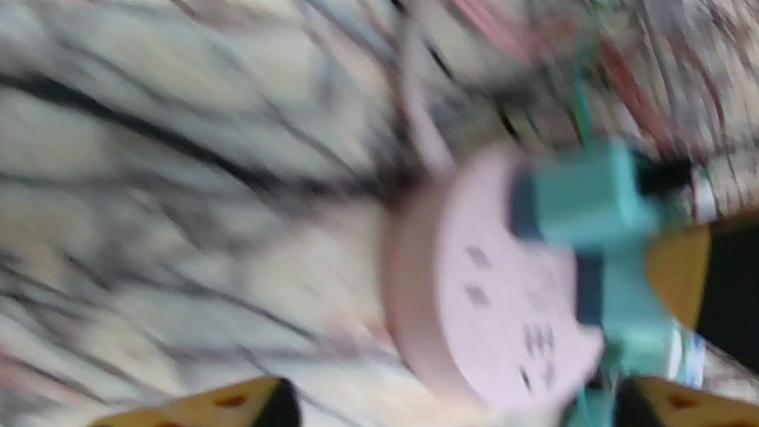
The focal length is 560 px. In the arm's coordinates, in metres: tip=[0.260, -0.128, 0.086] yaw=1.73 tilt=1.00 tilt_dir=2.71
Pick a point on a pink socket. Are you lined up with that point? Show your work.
Pink socket: pixel (479, 304)
Spot straight below the gripper: (256, 348)
Offset right in the picture ≈ 0.061 m
Offset up in the picture ≈ 0.015 m
Picture right, in the arm's axes = (cos(yaw), sin(yaw)) = (cos(1.73), sin(1.73)) = (-0.159, 0.987)
Picture up, in the arm's axes = (-sin(yaw), cos(yaw)) = (-0.987, -0.159)
Move = offset right × picture right + offset up × picture up = 0.061 × (-0.159, 0.987) + 0.015 × (-0.987, -0.159) = (-0.025, 0.058) m
Target = tip + move = (0.260, -0.128) + (-0.025, 0.058) = (0.235, -0.070) m
Distance to move = √((-0.025)² + 0.058²) = 0.063 m
Lined up (within 0.02 m)? 0.063 ≥ 0.02, so no
